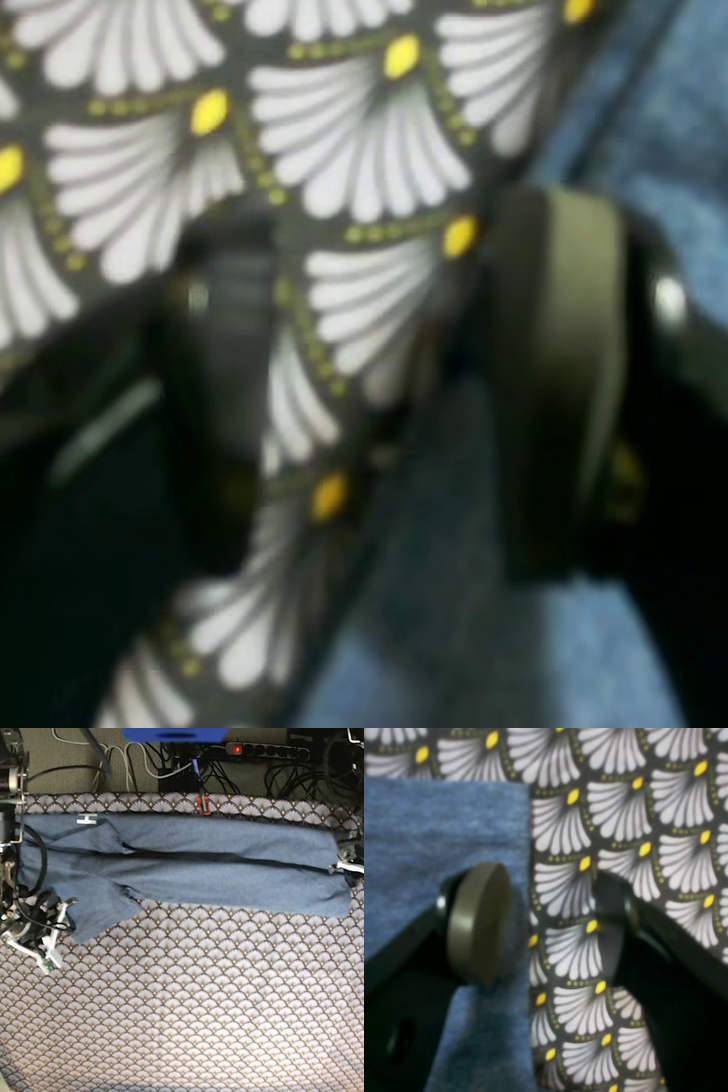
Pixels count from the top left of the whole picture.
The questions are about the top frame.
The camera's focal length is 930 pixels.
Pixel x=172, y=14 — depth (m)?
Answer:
0.124 meters
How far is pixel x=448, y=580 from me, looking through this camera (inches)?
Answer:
4.7 inches
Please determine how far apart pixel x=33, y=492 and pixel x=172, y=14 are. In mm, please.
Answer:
76 millimeters
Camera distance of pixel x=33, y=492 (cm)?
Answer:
7.6 centimeters
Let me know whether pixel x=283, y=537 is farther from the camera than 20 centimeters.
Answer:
Nope
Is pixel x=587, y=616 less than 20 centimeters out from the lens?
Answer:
Yep
